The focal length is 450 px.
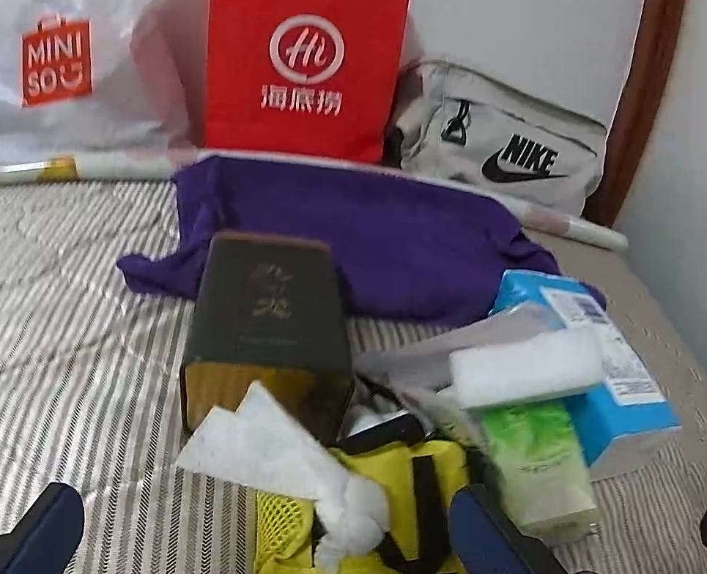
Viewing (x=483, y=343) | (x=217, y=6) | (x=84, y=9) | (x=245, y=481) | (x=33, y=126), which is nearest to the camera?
(x=245, y=481)

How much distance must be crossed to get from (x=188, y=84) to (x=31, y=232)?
28.8 centimetres

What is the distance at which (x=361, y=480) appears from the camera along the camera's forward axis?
0.17 m

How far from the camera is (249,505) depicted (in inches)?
7.58

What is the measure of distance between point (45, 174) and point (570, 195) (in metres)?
0.68

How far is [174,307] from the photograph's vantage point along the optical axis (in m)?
0.30

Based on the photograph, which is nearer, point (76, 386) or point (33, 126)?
point (76, 386)

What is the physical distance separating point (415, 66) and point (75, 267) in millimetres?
482

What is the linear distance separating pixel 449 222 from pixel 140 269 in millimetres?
345

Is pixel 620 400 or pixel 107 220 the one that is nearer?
pixel 620 400

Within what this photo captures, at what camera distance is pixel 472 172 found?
568 mm

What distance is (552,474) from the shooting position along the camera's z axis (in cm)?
19.5

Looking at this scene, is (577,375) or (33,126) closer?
(577,375)

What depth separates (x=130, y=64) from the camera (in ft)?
1.27

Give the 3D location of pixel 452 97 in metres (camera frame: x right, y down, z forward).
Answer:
(0.138, -0.252, 0.552)

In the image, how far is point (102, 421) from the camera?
0.677 ft

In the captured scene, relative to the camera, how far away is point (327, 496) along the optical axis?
165 mm

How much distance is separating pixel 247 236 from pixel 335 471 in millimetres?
160

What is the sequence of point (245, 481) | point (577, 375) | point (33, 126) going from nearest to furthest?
1. point (245, 481)
2. point (577, 375)
3. point (33, 126)

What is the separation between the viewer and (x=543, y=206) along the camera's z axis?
1.929 feet

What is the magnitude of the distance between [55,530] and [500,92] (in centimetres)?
63.9

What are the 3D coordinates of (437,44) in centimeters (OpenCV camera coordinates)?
(14.2, -36.9, 60.6)

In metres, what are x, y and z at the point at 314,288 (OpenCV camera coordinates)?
(-0.021, 0.001, 0.242)
